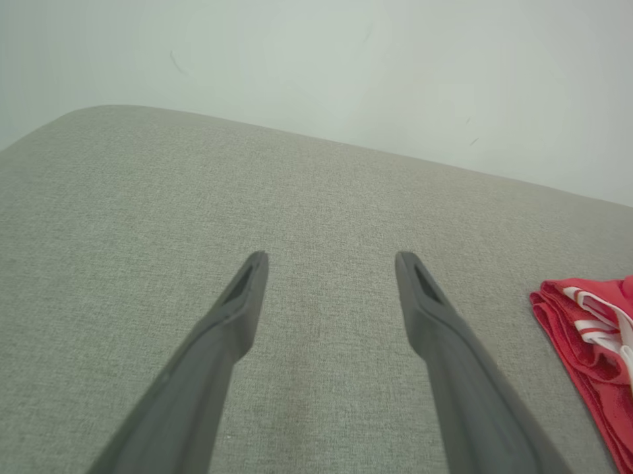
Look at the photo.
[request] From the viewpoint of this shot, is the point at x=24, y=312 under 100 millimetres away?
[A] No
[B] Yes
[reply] [A]
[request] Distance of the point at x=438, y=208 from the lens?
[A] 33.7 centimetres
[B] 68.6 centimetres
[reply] [A]
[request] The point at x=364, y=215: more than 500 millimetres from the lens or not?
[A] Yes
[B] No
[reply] [B]
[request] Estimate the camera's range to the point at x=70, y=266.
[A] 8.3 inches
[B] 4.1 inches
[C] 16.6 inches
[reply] [A]
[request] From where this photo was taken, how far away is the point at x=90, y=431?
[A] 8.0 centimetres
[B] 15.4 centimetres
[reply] [B]
